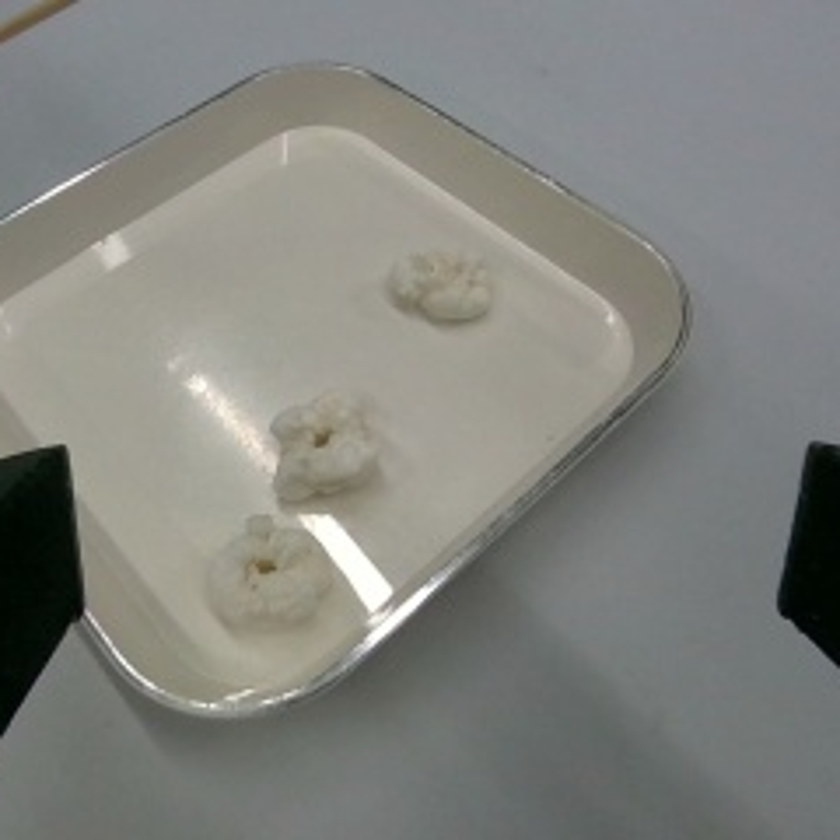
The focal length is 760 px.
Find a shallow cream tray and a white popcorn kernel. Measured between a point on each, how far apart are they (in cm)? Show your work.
Shallow cream tray: pixel (162, 306), depth ≈ 20.3 cm
White popcorn kernel: pixel (271, 579), depth ≈ 14.8 cm
Offset across the image ≈ 7.1 cm
Depth offset = 20.3 − 14.8 = 5.5 cm
Distance = √(offset across the image² + depth offset²) = √(7.1² + 5.5²) = 9.0 cm
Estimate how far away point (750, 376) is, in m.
0.182
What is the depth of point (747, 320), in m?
0.191
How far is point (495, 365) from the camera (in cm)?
18.4
